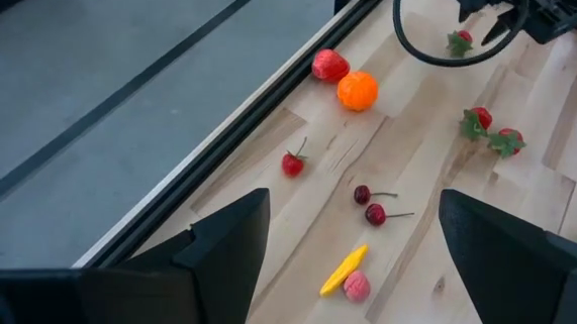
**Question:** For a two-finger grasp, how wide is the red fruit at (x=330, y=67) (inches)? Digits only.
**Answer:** 1.9

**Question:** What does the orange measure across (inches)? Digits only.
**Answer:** 2.0

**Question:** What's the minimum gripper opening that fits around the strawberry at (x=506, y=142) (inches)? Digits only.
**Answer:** 1.4

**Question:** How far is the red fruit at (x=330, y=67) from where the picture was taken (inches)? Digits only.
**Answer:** 17.1

